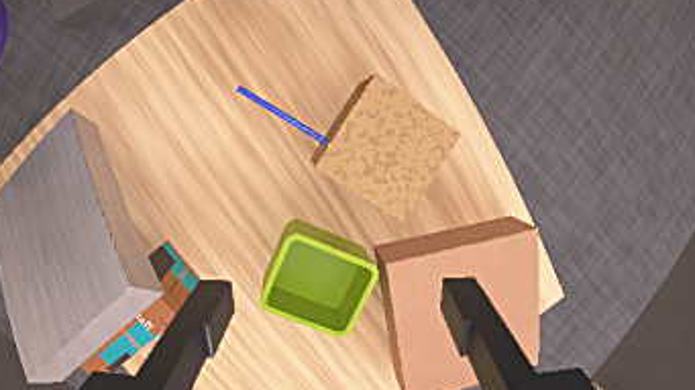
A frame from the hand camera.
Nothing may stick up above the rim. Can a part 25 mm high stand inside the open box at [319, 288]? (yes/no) Yes.
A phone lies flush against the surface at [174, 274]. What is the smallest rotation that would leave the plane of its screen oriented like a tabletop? 90 deg.
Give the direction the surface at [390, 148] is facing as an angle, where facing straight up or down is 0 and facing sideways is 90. 0 deg.
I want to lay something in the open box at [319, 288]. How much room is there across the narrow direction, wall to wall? 53 mm.
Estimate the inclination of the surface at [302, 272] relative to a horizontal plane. 0 deg.
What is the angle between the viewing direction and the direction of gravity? 12 deg.
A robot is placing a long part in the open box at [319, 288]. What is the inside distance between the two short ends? 62 mm.
